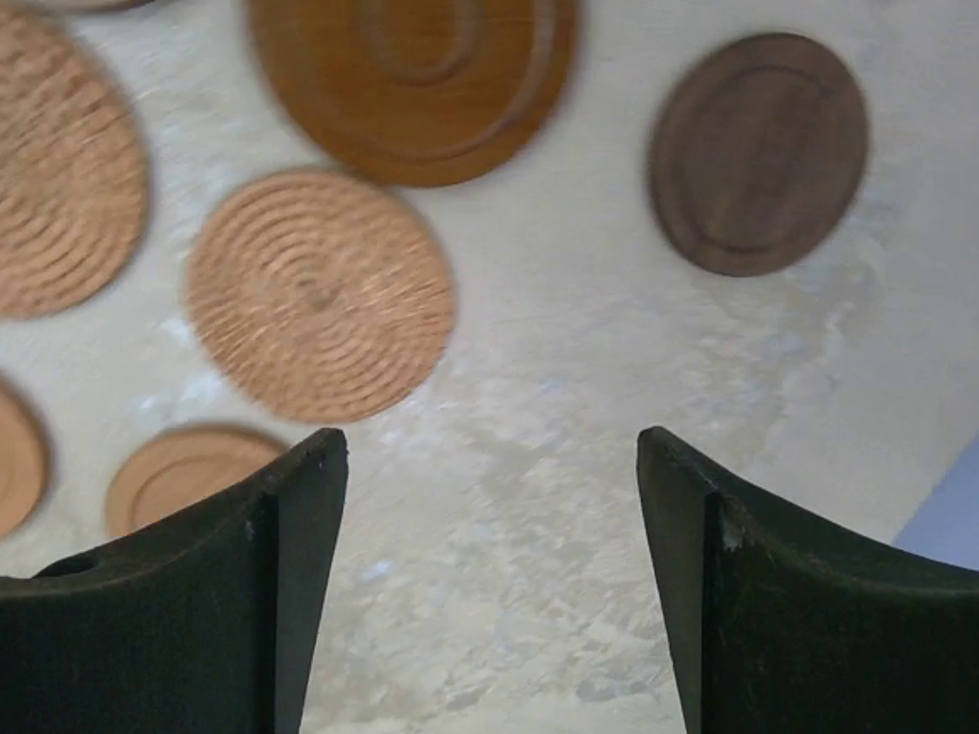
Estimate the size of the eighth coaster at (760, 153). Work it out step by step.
True span ≈ 9.0 cm
Opposite edges: (757, 34), (757, 274)
Apparent span = 274 - 34 = 240 px
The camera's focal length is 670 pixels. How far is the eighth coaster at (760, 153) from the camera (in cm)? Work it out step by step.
Depth = focal length * true span / apparent span = 670 * 9.0 / 240 = 25.1 cm
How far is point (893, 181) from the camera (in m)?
0.27
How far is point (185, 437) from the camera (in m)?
0.27
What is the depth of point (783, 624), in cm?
7.5
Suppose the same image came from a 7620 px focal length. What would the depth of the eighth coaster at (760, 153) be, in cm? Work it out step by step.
Depth = focal length * true span / apparent span = 7620 * 9.0 / 240 = 285.8 cm
